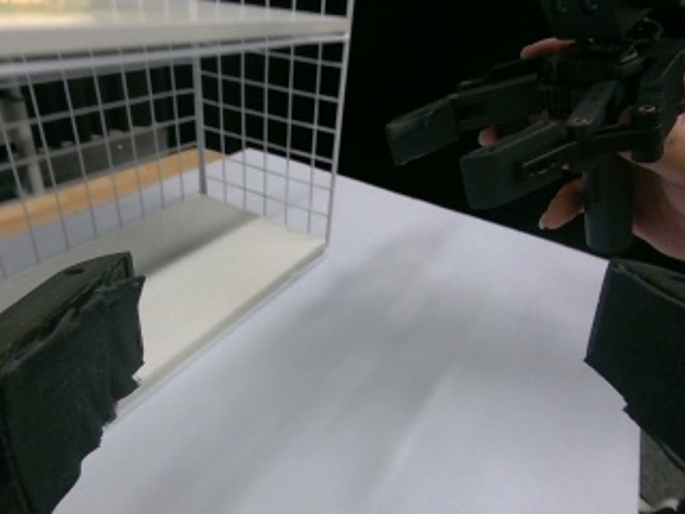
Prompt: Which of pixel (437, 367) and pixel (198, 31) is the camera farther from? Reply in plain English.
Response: It's pixel (437, 367).

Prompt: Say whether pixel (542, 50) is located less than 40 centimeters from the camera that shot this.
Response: yep

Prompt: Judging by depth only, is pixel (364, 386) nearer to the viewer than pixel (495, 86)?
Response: nope

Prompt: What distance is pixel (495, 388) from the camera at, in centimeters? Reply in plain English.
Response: The depth is 31.4 centimeters.

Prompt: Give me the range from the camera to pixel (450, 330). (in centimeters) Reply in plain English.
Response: Maybe 36.0 centimeters.

